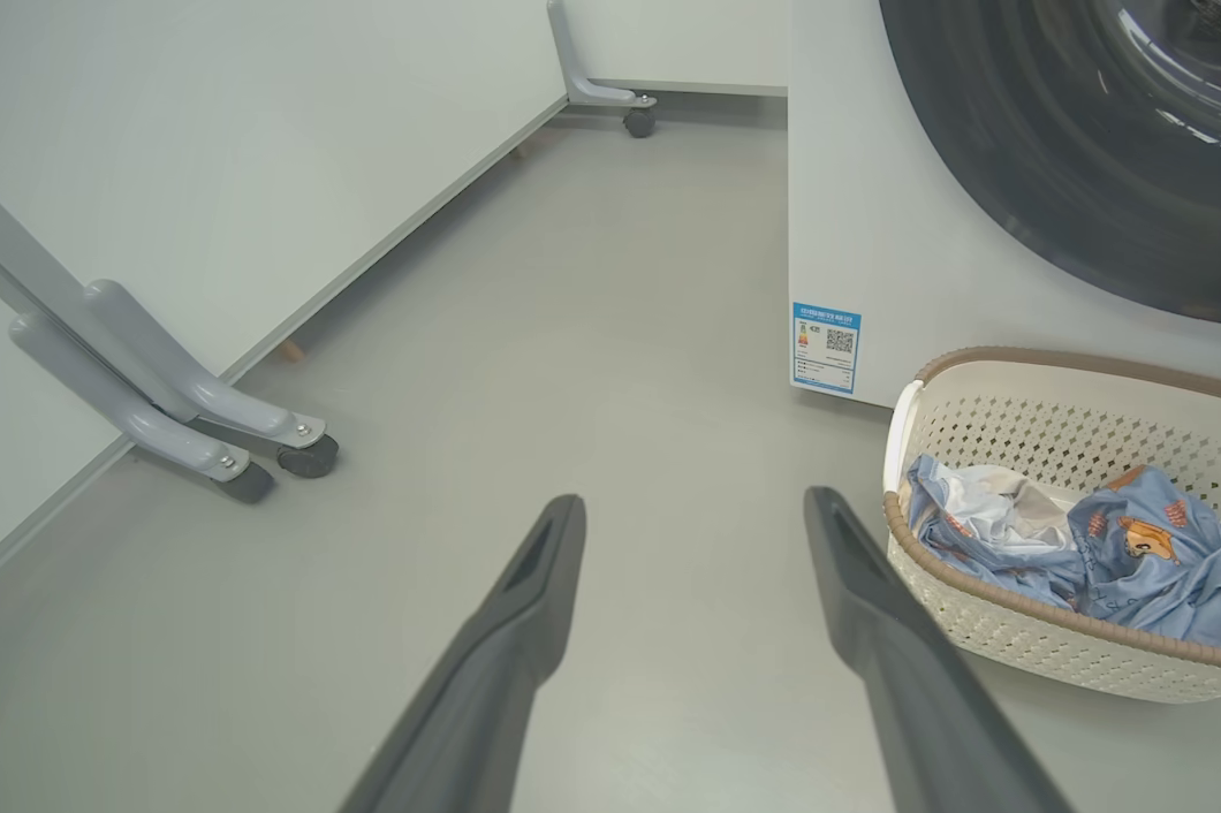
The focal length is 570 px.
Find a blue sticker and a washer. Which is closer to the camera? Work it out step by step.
Blue sticker: at (828, 348), depth ≈ 56.8 cm
Washer: at (902, 207), depth ≈ 43.1 cm
Depths: 43.1 < 56.8
Closer to the camera: washer
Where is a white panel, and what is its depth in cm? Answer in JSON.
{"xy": [235, 137], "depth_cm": 65.0}
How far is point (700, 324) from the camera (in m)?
0.76
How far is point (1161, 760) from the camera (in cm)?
38.7
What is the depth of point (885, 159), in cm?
41.1
